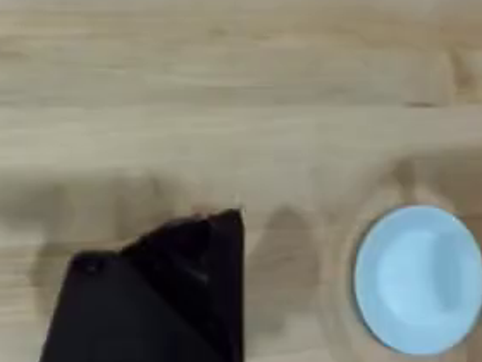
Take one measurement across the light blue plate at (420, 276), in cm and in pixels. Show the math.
Real span ≈ 11.3 cm
Edge pixels: (420, 205), (420, 354)
Apparent span = 354 − 205 = 149 px
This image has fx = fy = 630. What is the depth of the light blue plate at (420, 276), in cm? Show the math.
Depth = focal length × real span ÷ apparent span = 630 × 11.3 ÷ 149 = 47.8 cm
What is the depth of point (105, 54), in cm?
43.5
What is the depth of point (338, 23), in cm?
49.4
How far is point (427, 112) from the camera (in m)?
0.510
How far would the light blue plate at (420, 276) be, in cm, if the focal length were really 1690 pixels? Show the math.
Depth = focal length × real span ÷ apparent span = 1690 × 11.3 ÷ 149 = 128.2 cm
